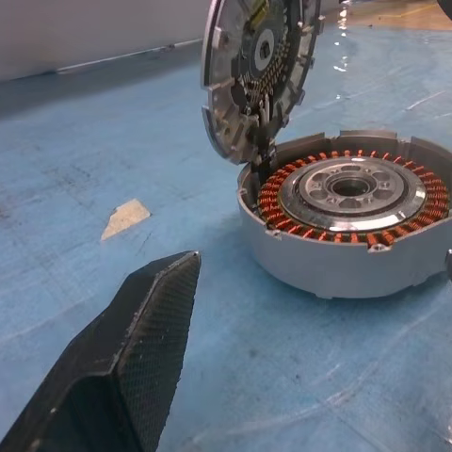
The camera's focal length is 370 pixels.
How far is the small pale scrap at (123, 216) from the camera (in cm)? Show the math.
Physical size ≈ 2.4 cm
Opposite edges: (105, 227), (144, 206)
Size in the image = sqrt((144 - 105)^2 + (227 - 206)^2) = 44 px
Depth = focal length * physical size / size in the image = 370 * 2.4 / 44 = 20.2 cm
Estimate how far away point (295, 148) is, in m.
0.184
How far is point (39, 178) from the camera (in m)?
0.251
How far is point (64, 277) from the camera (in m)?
0.165
